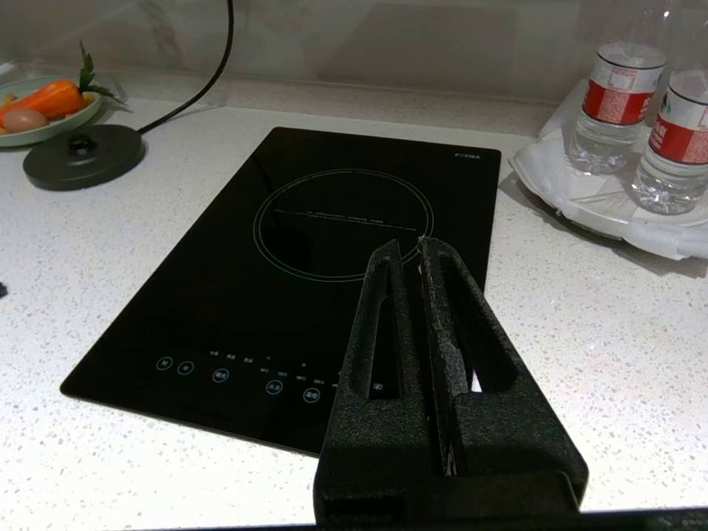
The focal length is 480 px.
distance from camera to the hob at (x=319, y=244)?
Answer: approx. 48.0 cm
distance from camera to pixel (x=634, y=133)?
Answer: approx. 46.6 cm
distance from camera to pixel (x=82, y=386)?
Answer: approx. 37.5 cm
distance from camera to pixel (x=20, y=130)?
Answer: approx. 65.1 cm
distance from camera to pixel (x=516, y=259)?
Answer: approx. 45.1 cm
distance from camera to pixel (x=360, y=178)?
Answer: approx. 56.0 cm
